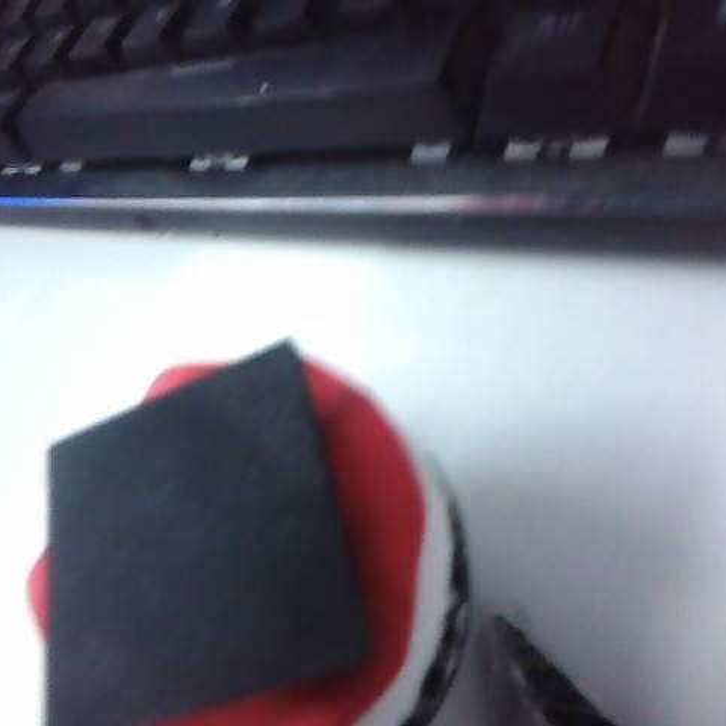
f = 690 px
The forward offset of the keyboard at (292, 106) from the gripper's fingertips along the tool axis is 72mm.
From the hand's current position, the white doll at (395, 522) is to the right.
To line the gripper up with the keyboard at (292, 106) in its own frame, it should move 9mm to the right and 55mm up.
